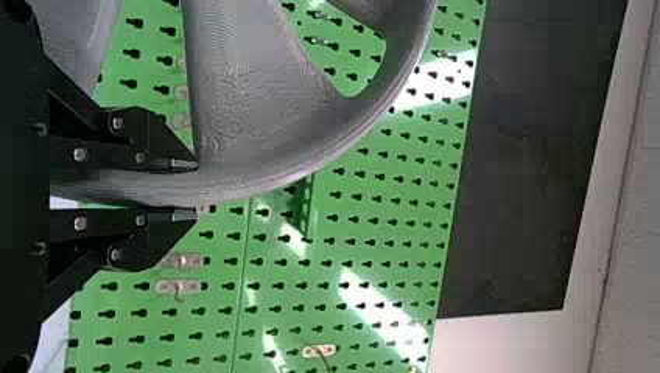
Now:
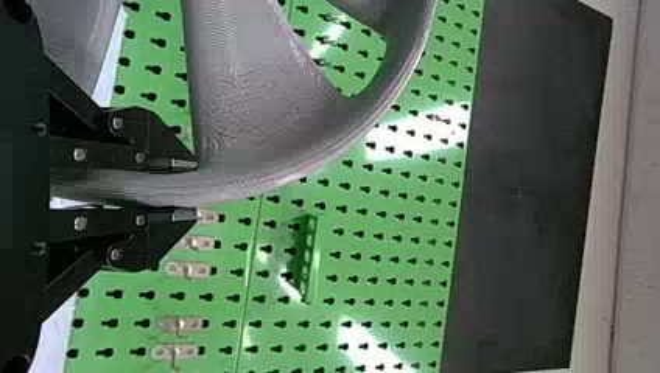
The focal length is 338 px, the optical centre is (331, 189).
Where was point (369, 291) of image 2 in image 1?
[369, 232]
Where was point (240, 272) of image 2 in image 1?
[239, 210]
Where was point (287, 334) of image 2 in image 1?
[288, 272]
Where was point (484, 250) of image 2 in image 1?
[486, 196]
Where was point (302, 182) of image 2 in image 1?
hidden
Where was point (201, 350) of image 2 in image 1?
[204, 285]
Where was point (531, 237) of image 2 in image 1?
[534, 183]
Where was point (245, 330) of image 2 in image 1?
[246, 267]
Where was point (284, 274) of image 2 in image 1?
[283, 213]
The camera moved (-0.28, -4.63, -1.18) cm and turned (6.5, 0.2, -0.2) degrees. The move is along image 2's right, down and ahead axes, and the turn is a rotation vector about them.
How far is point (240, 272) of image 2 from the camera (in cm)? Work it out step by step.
Same point in image 1: (239, 210)
Lens distortion: small
Corrected for the turn = (239, 210) rotated by (-6.5, -0.2, 0.2) degrees = (236, 249)
Parallax in y = 249 - 272 = -23 px
Pixels from centre = 249 - 189 = 60 px
Depth = (focal length × move down - pixels from centre × move ahead) / parallax = (338 × (-4.63) - 60 × (-1.18)) / (-23) = (-1564.94 - (-70.8)) / (-23) = -1494.14 / (-23) = 65.0 cm
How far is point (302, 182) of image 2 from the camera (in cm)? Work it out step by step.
Same point in image 1: hidden, so can't triangulate
Depth ≈ 69.8 cm
